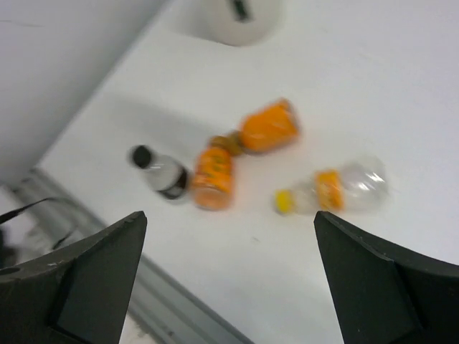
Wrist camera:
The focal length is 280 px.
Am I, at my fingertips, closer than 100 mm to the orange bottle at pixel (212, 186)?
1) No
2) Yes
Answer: 1
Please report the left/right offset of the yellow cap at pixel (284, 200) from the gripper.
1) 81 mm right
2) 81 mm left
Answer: 1
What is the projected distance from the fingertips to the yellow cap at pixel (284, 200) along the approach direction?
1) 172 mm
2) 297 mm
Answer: 1
